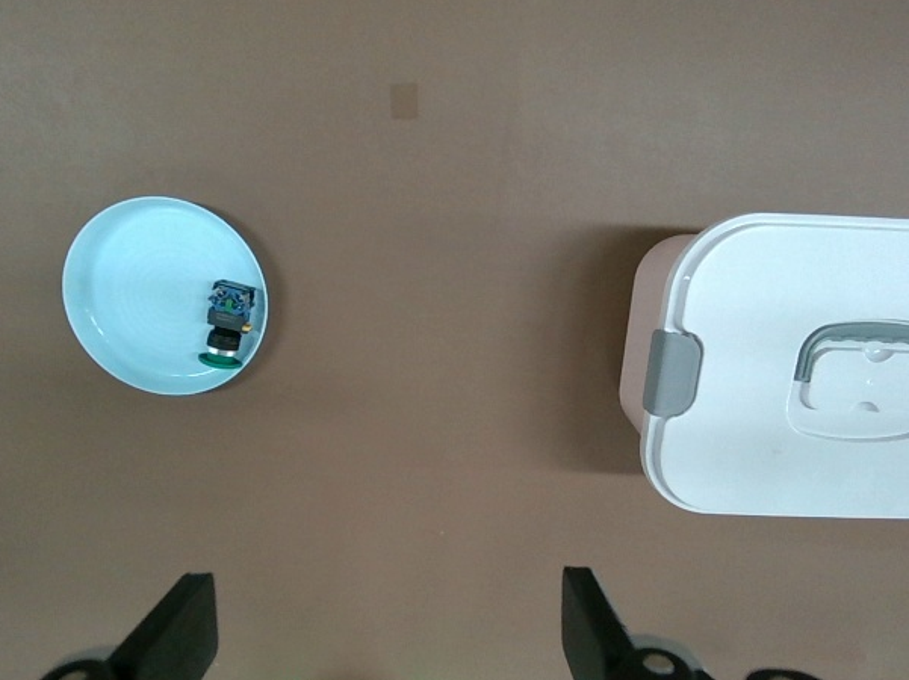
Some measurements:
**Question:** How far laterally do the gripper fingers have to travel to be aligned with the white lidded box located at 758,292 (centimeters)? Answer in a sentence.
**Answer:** Compared with the fingertips, the white lidded box located at 758,292 sits off to the side by 24.6 cm to the right.

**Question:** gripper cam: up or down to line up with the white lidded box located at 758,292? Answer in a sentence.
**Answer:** Seen from the hand camera, aiming at the white lidded box located at 758,292 calls for a shift up.

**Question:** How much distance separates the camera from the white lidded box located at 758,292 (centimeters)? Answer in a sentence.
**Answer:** From the viewpoint of this photo, the white lidded box located at 758,292 is 41.8 cm away.

